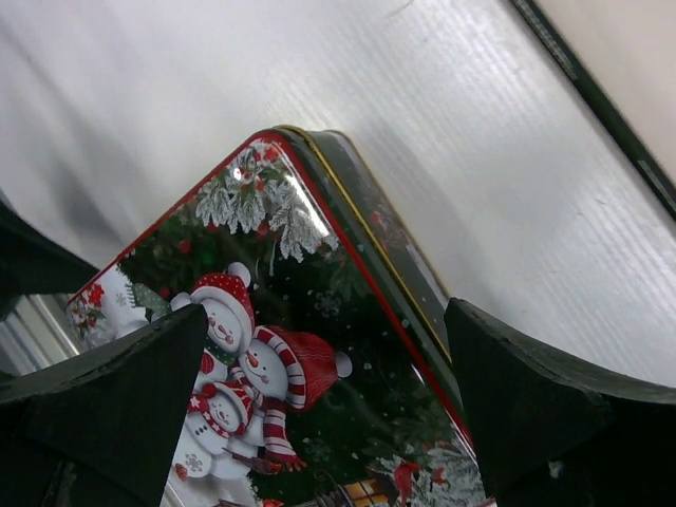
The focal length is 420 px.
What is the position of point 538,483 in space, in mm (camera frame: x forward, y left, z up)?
(82, -39, -45)

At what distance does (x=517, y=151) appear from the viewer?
16.9cm

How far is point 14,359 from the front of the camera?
0.40m

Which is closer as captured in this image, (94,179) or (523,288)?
(523,288)

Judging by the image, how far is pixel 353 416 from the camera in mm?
165

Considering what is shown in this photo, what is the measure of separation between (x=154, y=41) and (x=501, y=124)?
0.636ft

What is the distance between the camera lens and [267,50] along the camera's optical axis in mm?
205

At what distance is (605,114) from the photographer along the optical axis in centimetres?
14.8

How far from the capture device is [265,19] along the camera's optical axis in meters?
0.20

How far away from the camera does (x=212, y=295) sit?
179 mm

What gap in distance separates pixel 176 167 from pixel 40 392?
0.20 meters

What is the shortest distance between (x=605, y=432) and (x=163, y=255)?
0.17 meters

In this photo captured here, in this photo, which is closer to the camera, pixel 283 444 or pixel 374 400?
pixel 374 400

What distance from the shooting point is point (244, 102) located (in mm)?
218

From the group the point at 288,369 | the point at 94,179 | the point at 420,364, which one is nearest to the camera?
the point at 420,364

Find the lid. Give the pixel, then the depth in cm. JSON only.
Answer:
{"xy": [325, 317], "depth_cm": 16.0}

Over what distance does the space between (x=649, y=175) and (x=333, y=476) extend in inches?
6.61

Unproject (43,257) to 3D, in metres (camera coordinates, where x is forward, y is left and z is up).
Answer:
(0.246, 0.177, 0.000)
